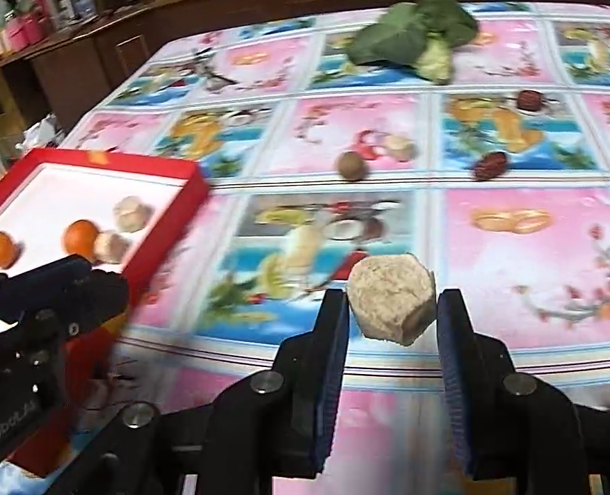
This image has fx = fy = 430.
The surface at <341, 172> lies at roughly 296 mm from the camera.
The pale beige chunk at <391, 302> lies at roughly 119 mm from the camera.
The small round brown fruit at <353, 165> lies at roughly 292 mm from the camera.
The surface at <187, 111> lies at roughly 449 mm from the camera.
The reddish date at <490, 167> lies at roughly 265 mm from the camera.
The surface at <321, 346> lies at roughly 97 mm from the camera.
